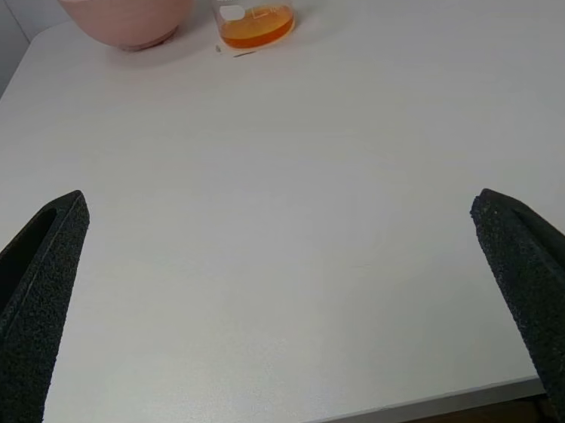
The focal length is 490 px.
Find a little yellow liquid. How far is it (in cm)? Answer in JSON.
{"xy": [247, 32], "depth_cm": 44.7}
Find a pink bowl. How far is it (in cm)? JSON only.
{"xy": [130, 17], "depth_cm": 47.2}
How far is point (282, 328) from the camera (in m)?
0.245
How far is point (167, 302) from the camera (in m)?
0.276
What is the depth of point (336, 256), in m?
0.268
